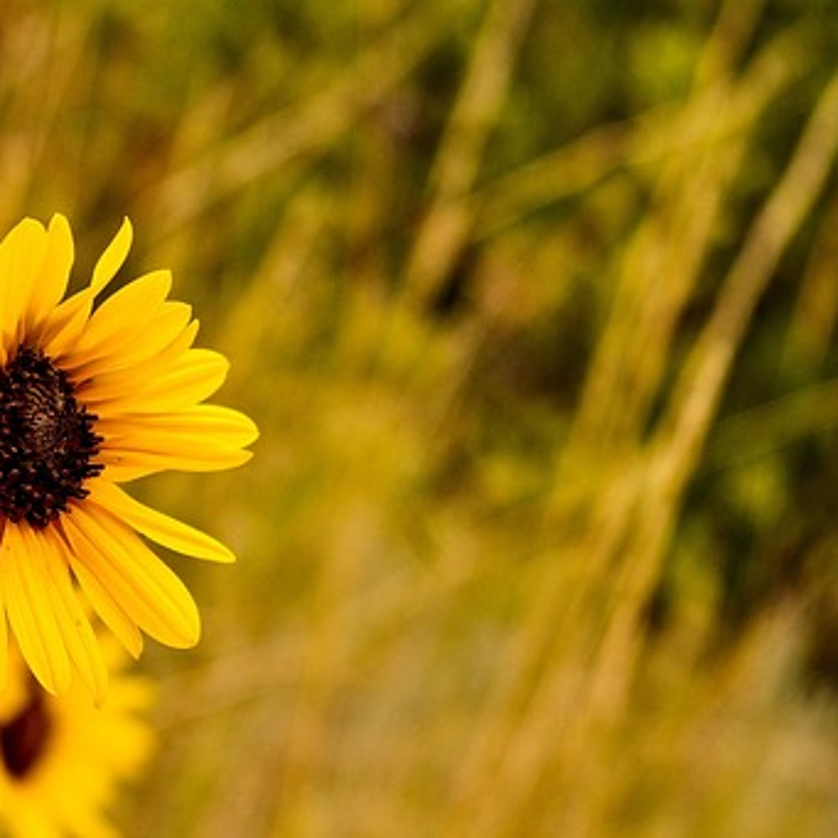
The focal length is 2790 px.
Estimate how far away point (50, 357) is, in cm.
48.9
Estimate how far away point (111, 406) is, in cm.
48.6
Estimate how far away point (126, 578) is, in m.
0.48
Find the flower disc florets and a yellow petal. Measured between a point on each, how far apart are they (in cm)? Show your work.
Flower disc florets: pixel (33, 443), depth ≈ 47.5 cm
Yellow petal: pixel (33, 610), depth ≈ 46.7 cm
Offset in the image plane ≈ 2.8 cm
Depth offset = 47.5 - 46.7 = 0.8 cm
Distance = √(offset in the image plane² + depth offset²) = √(2.8² + 0.8²) = 2.9 cm
